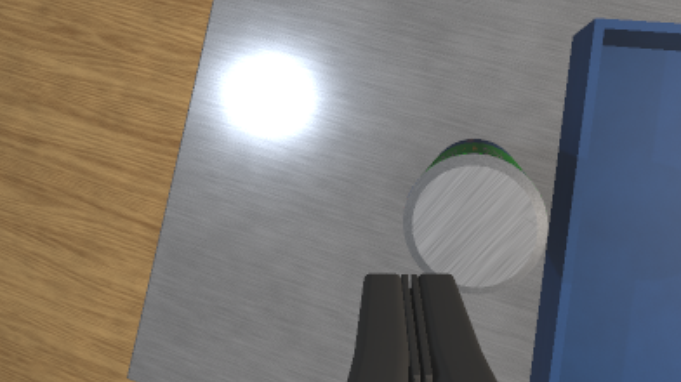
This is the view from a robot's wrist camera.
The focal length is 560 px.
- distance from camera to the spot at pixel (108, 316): 114.2 centimetres.
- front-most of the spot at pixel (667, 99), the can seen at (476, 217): The can seen at (476, 217).
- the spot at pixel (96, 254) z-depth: 113.1 centimetres.
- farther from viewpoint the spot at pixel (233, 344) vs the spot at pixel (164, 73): The spot at pixel (164, 73).
